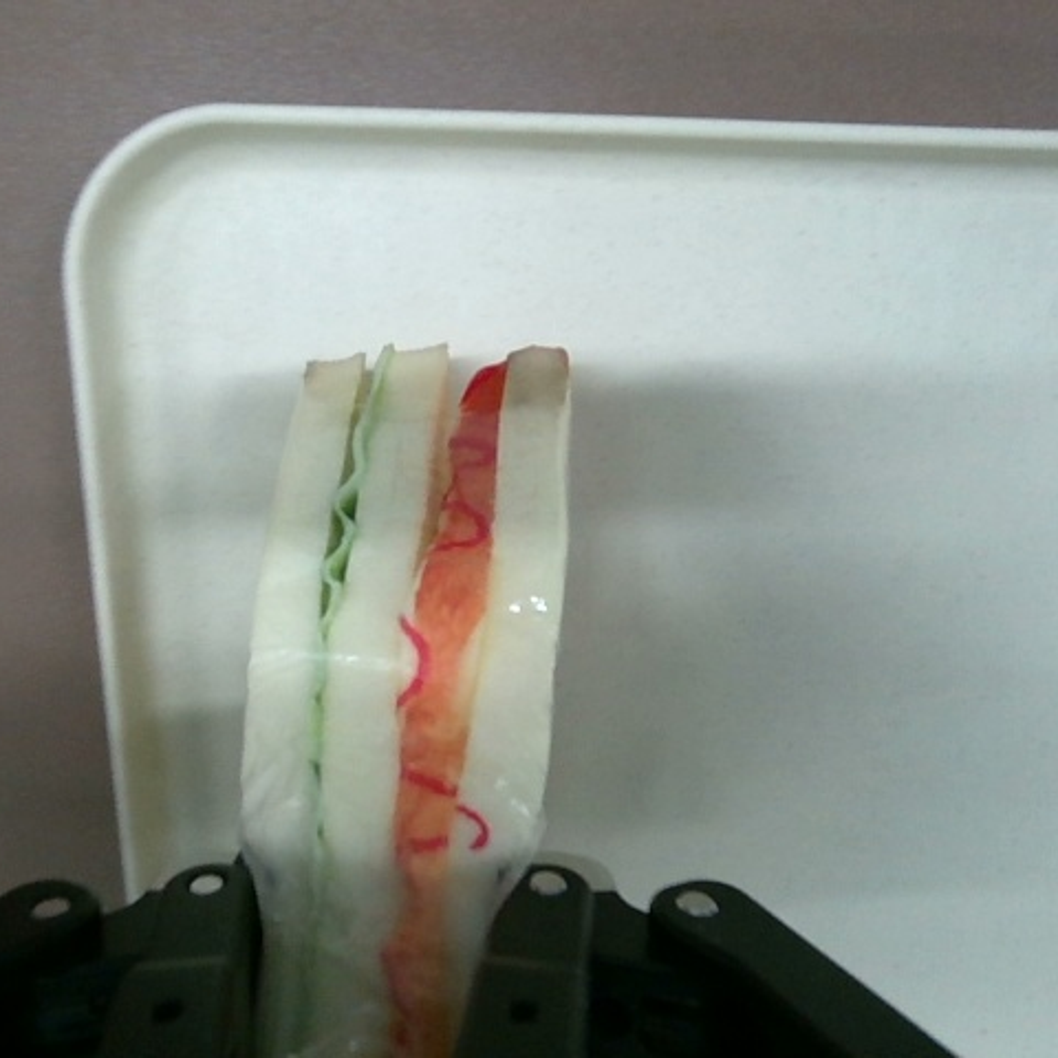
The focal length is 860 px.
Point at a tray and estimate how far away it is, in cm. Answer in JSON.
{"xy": [900, 285], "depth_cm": 18.2}
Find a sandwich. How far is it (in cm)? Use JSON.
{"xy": [406, 730], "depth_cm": 11.6}
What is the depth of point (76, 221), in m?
0.17
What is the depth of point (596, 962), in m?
0.10
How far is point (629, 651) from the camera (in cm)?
20.2
